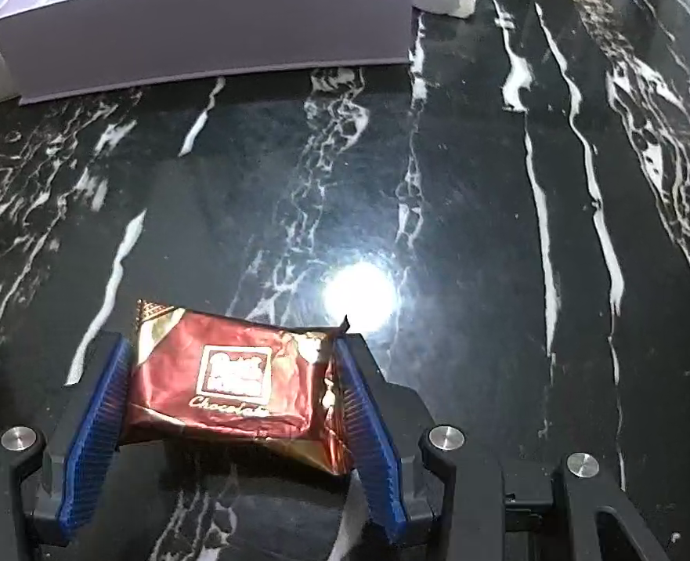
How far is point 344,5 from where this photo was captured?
0.20 m

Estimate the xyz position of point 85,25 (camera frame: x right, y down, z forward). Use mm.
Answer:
(-122, -123, 185)

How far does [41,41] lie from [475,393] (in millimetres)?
249

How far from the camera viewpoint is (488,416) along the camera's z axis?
0.14 metres

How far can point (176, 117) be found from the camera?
206 millimetres

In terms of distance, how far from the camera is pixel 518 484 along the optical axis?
0.262 feet

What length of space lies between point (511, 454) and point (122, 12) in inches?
9.42

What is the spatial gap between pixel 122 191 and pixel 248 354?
109 millimetres

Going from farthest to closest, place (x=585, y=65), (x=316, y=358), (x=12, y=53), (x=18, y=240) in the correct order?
(x=585, y=65) → (x=12, y=53) → (x=18, y=240) → (x=316, y=358)

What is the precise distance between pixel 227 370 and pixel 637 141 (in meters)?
0.21

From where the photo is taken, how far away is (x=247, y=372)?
114 mm

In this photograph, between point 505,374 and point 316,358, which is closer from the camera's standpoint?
point 316,358

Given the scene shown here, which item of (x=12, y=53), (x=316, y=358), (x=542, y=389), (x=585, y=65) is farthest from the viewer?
(x=585, y=65)

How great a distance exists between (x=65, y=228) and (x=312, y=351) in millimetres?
122

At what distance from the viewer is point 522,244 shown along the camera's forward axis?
6.69 inches

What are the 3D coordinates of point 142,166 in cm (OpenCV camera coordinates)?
(-8.6, -4.8, 18.9)

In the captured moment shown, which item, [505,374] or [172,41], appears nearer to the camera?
[505,374]

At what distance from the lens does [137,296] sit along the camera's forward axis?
0.510 feet

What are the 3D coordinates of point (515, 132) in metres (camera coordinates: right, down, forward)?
(0.080, -0.063, 0.203)

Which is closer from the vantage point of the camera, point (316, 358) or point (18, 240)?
point (316, 358)

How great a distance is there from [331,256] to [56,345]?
0.331ft

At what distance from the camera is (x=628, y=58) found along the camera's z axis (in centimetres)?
24.4

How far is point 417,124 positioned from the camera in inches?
8.00
